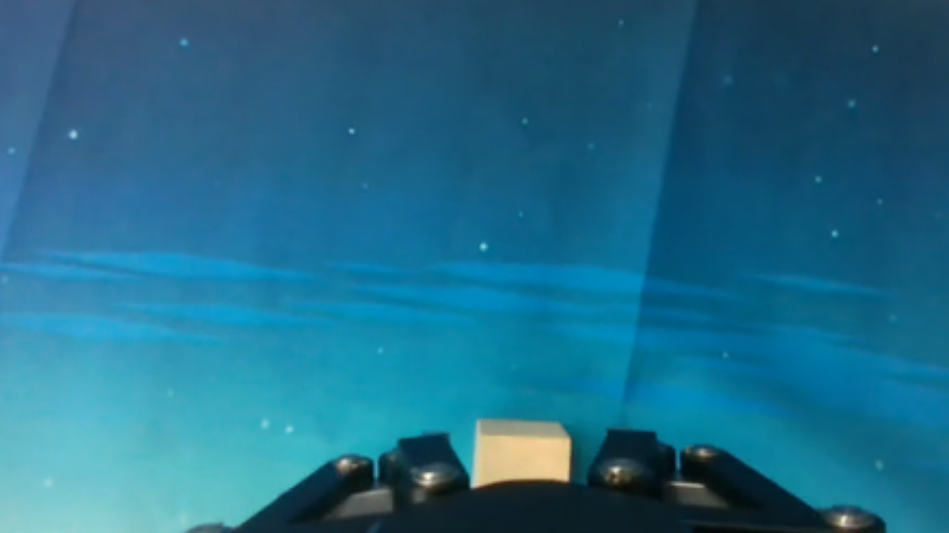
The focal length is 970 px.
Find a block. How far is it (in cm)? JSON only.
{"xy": [523, 445], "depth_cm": 32.0}
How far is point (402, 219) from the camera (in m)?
0.344
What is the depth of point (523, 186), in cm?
34.9
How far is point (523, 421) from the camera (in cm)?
34.1
